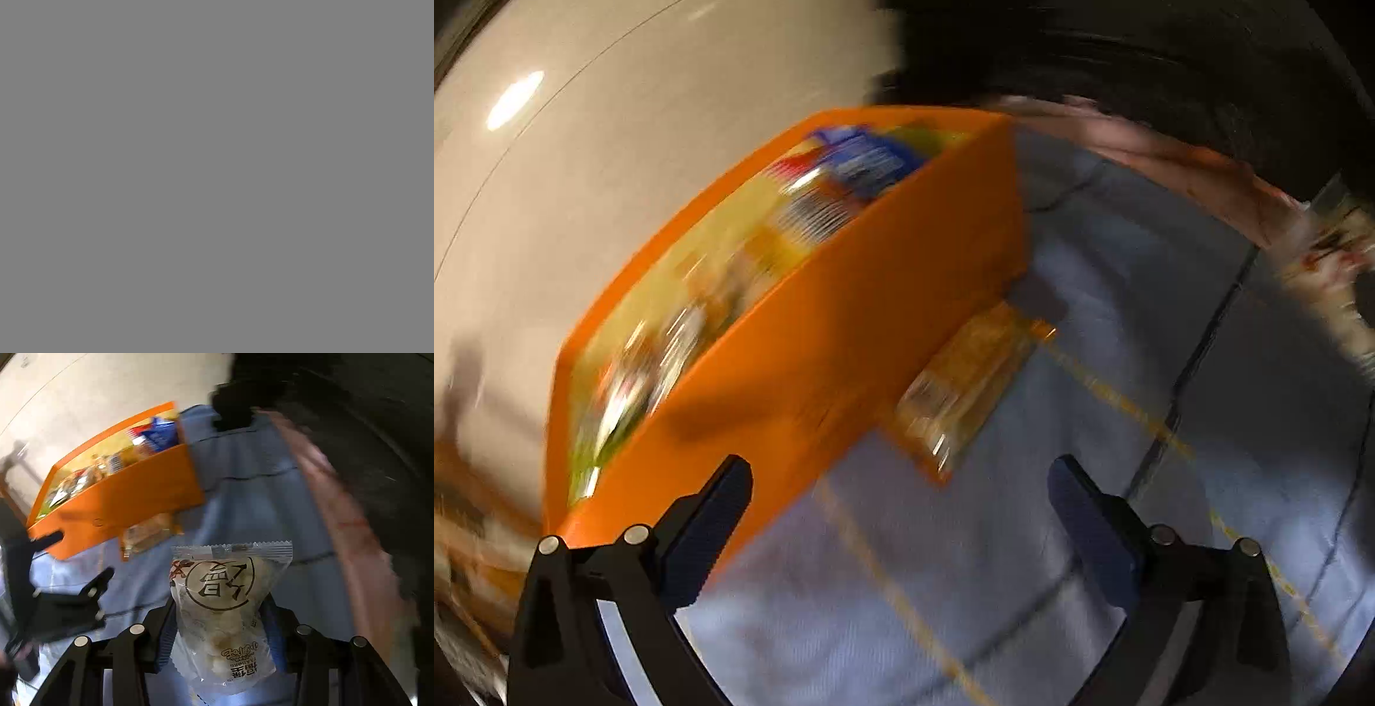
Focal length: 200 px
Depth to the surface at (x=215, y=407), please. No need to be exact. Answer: 0.39 metres.
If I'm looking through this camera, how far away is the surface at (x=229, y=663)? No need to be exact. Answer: 0.09 metres.
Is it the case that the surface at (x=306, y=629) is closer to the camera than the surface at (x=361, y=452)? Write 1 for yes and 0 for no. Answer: 1
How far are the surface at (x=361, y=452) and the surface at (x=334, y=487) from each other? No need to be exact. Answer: 0.10 metres.
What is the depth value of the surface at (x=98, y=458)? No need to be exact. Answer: 0.39 metres.
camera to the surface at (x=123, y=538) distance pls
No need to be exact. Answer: 0.30 metres.
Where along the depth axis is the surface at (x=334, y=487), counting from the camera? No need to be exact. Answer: 0.29 metres.
